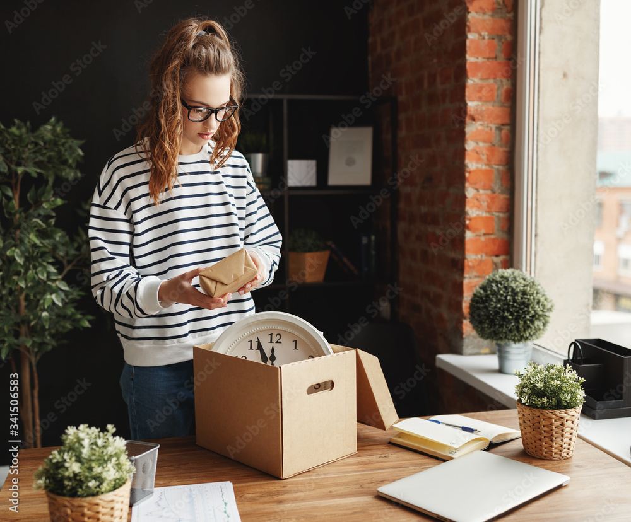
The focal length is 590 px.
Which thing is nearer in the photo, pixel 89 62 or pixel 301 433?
pixel 301 433

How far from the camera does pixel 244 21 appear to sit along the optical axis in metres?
3.16

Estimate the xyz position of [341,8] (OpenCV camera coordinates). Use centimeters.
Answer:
(14, -138, 324)

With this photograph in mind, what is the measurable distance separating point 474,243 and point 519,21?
88 centimetres

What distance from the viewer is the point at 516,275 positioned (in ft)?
6.95

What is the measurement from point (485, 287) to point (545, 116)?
2.36 feet

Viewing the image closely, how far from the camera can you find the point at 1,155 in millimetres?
2730

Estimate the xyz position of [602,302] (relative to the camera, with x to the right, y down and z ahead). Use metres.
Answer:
(1.02, 0.15, 2.10)

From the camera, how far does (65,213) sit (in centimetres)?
313

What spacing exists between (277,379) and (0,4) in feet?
9.02

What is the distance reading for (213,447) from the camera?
4.30ft

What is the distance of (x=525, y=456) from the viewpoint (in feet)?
4.22

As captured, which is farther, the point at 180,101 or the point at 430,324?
the point at 430,324

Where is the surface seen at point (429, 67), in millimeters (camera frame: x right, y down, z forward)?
(508, -862, 2641)

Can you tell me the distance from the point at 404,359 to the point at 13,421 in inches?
72.7

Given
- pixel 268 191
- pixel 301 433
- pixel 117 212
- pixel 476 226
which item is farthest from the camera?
pixel 268 191

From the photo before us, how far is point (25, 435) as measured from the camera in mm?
2914

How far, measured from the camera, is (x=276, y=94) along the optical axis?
316cm

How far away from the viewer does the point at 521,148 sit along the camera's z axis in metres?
2.34

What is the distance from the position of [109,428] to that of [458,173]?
1.84m

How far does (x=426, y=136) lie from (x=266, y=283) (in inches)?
53.9

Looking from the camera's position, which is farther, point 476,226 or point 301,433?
point 476,226

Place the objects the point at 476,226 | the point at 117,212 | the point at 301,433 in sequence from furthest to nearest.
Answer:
the point at 476,226
the point at 117,212
the point at 301,433
